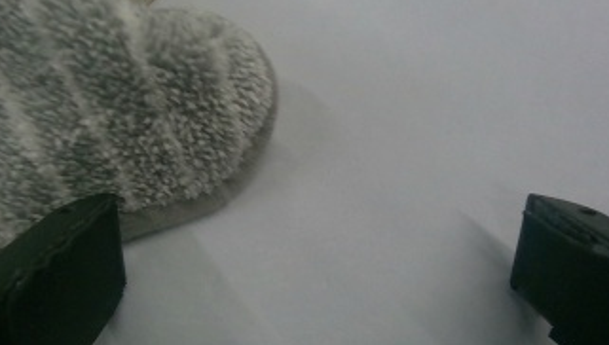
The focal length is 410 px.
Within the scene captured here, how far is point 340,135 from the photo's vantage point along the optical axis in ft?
0.396

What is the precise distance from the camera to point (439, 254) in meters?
0.106

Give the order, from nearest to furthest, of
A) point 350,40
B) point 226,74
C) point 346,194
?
point 226,74 → point 346,194 → point 350,40

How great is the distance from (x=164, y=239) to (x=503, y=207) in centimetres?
8.8

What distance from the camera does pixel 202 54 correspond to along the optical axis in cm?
8.8

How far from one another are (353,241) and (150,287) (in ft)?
0.165

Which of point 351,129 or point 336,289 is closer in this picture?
point 336,289

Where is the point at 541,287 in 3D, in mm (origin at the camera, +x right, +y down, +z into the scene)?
(44, 22, 79)

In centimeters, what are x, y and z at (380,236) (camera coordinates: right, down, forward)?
(1.9, 1.6, 10.7)

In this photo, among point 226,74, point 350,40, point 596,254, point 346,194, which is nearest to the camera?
point 596,254

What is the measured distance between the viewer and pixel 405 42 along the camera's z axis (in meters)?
0.138

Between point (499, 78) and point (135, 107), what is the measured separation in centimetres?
10.8

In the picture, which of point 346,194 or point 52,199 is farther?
point 346,194

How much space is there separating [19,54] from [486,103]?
0.407 feet

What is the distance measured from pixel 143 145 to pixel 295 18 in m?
0.074

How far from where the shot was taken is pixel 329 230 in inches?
4.23

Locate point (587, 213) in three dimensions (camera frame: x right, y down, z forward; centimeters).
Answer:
(5.1, 0.7, 7.7)

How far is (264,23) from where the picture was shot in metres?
0.139

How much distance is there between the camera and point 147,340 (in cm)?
8.0

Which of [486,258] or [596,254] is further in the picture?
[486,258]

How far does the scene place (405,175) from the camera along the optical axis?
116 mm

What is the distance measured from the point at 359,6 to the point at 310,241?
0.084 metres

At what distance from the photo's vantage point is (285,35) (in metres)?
0.137
